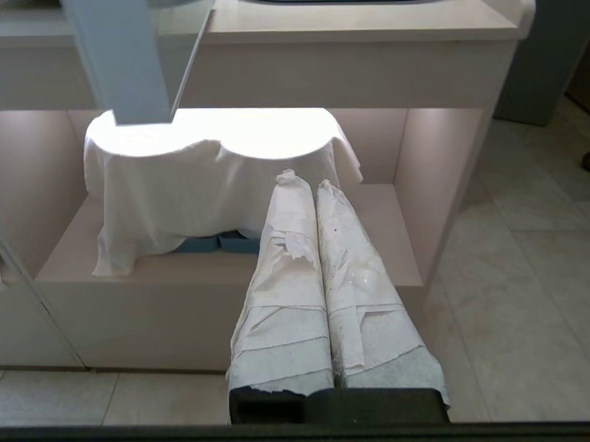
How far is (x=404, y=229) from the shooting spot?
37.67 inches

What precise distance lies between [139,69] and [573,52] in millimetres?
2182

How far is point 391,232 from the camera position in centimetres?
95.3

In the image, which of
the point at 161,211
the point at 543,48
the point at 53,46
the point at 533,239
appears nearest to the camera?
the point at 53,46

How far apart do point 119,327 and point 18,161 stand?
17.00 inches

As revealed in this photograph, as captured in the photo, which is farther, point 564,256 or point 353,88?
point 564,256

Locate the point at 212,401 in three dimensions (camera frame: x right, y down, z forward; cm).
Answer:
(-21.9, 47.8, 104.7)

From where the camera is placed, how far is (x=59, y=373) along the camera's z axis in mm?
1093

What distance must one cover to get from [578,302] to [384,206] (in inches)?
30.51

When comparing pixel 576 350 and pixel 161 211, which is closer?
pixel 161 211

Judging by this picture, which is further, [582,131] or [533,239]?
[582,131]

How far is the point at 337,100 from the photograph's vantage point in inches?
22.32

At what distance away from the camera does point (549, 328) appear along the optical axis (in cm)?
122.3

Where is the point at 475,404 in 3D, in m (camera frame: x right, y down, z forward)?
(0.470, 0.480, 1.059)

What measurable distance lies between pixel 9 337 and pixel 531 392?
1364 millimetres

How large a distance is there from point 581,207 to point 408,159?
1.060 m

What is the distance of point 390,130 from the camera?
0.994 metres

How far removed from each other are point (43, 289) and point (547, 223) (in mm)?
1647

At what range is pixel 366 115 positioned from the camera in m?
0.969

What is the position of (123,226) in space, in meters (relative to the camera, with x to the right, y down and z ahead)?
(-0.362, 0.012, 0.831)

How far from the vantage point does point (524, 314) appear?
125.6 cm

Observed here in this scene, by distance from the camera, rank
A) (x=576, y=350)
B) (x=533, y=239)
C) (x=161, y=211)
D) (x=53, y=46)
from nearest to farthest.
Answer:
(x=53, y=46)
(x=161, y=211)
(x=576, y=350)
(x=533, y=239)

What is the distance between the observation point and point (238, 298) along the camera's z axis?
864mm
